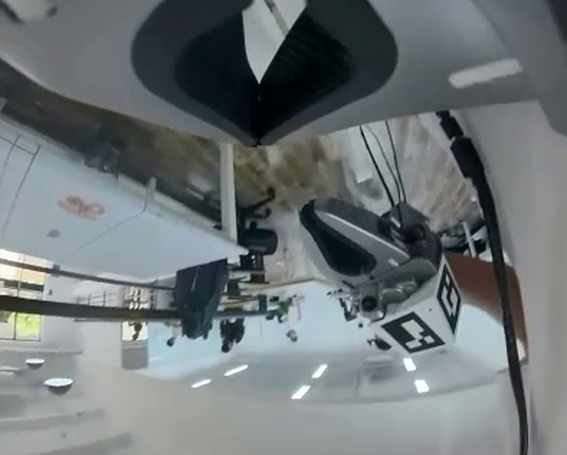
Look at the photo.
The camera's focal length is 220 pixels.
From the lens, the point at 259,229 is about 1.76m away.
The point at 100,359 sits 3.31m from the camera.
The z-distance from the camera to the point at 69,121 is 0.85m.
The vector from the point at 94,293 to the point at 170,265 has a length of 5.77m.
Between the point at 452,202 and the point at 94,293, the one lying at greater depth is the point at 94,293.
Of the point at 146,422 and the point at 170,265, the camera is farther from the point at 146,422.
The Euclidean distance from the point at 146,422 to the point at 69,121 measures 4.77m.
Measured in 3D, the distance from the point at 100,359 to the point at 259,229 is 5.07m.
